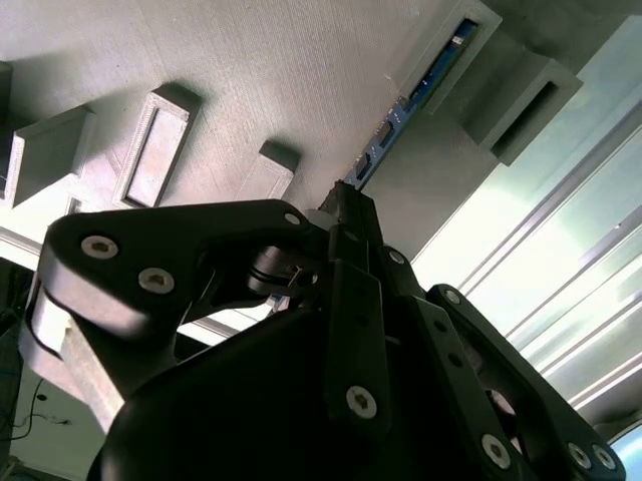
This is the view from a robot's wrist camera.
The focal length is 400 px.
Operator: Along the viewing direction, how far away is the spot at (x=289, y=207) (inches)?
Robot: Approximately 4.8 inches.
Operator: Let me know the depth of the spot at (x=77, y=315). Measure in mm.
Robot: 72 millimetres, roughly.
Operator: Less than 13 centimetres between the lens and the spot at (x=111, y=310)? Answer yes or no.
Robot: yes
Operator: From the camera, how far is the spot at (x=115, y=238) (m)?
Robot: 0.079 metres.
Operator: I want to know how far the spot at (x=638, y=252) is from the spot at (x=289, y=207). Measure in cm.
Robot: I'd say 18.3 centimetres.
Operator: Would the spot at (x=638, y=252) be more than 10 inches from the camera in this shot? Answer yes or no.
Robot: no
